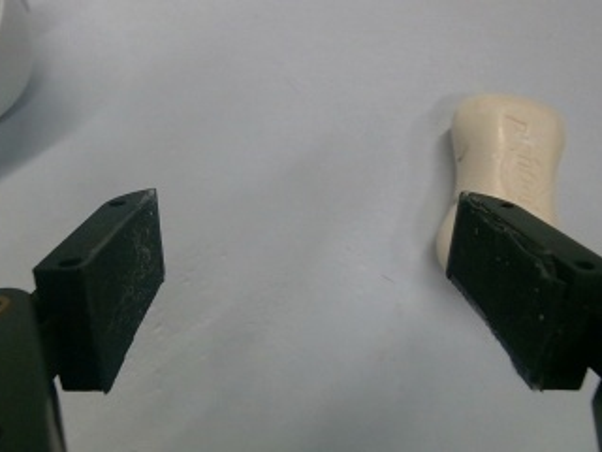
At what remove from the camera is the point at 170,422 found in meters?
0.159

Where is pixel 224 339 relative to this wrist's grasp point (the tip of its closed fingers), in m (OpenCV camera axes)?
(-0.031, 0.053, 0.063)

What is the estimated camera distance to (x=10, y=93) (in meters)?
0.169

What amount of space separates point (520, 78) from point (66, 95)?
0.239 meters

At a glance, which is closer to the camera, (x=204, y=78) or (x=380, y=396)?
(x=380, y=396)

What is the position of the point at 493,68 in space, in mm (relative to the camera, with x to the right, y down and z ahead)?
(106, -87, 229)

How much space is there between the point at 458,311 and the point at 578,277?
4.75 inches

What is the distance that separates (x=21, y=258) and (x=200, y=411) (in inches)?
3.98

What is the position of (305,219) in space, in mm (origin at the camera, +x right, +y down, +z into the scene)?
(2, -3, 191)

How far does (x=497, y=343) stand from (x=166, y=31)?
22.3 cm

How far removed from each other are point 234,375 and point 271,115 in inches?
4.87

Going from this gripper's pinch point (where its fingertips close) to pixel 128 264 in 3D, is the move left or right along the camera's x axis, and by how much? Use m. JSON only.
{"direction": "left", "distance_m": 0.036}

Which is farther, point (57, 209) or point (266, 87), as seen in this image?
point (266, 87)

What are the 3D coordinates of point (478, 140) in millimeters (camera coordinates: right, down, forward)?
(79, -38, 185)

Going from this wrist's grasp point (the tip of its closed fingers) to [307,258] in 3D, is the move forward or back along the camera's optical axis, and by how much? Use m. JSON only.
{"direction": "forward", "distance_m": 0.078}

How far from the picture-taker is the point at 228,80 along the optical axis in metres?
0.208

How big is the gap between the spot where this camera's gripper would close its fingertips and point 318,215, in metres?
0.085

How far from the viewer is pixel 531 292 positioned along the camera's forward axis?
80 millimetres

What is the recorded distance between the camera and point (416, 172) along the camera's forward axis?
20.5 cm

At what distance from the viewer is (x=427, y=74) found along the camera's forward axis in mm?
223

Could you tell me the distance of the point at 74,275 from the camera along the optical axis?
6.8 cm

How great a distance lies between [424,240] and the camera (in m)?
0.195

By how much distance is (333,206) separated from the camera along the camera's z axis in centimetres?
19.5

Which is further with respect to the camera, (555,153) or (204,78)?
(204,78)

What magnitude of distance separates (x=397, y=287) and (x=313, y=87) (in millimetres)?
109
